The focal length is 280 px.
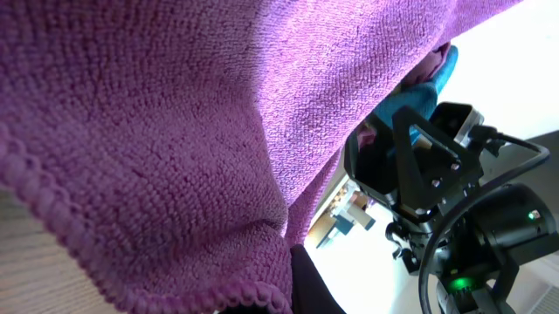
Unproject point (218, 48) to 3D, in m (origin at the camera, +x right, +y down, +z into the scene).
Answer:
(-0.020, -0.035, 0.089)

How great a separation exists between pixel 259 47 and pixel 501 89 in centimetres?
82.7

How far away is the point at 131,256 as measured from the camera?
65 mm

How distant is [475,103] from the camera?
0.834 meters

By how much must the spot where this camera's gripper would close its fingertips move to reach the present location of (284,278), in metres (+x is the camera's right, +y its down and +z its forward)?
(0.002, -0.002, -0.022)

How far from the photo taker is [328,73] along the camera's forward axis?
5.43 inches

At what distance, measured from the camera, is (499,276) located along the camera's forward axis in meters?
0.264

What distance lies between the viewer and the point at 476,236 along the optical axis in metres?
0.270

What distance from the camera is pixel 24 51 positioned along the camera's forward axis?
0.053 metres

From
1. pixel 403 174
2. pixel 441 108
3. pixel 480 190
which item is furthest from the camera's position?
pixel 441 108

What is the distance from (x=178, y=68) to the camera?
8.0 cm

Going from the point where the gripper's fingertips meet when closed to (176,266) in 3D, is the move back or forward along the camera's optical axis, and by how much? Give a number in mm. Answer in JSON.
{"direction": "back", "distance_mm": 22}

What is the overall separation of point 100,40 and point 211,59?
0.032m

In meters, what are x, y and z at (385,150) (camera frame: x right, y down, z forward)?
(0.106, -0.007, 0.288)

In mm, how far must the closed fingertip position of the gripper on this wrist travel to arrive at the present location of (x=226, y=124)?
48

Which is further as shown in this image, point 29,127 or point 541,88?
point 541,88

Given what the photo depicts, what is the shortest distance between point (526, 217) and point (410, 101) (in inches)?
8.13

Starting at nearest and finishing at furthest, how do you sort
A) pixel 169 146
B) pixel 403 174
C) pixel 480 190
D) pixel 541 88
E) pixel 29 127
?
1. pixel 29 127
2. pixel 169 146
3. pixel 403 174
4. pixel 480 190
5. pixel 541 88

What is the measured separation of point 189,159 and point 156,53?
29 mm

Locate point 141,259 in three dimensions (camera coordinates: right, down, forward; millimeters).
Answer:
(-33, 24, 67)

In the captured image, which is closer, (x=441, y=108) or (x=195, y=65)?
(x=195, y=65)

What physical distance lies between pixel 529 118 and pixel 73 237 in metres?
0.997

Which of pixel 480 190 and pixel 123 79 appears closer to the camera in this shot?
pixel 123 79

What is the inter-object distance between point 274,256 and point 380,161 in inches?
9.10

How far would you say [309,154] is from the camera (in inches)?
5.59

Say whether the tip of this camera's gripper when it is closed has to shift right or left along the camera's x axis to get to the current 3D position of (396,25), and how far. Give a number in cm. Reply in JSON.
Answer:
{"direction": "right", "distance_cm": 6.2}

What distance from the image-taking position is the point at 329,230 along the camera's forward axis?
4.545 ft
